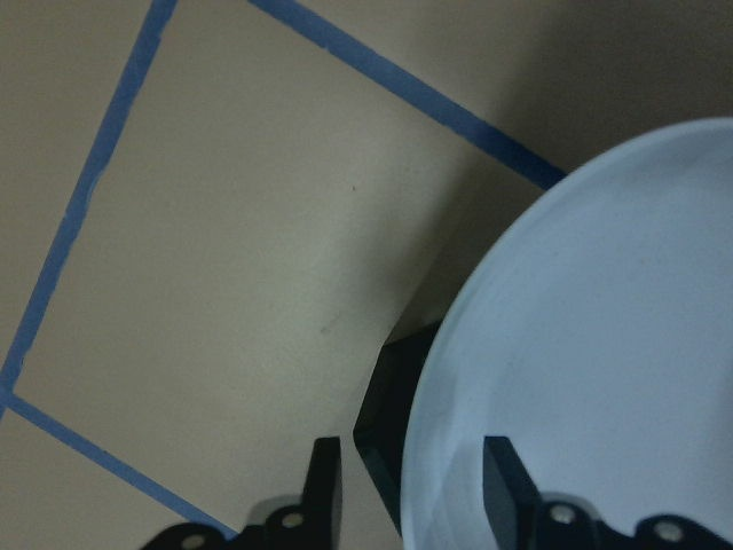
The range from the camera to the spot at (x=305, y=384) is 25 cm.
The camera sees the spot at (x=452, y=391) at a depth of 18 cm.
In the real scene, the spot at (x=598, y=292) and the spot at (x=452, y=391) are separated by 6 cm, point to point.
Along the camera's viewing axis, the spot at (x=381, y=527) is 26 cm out.
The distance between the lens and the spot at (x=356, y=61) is 21 cm.
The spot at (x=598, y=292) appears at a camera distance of 18 cm.
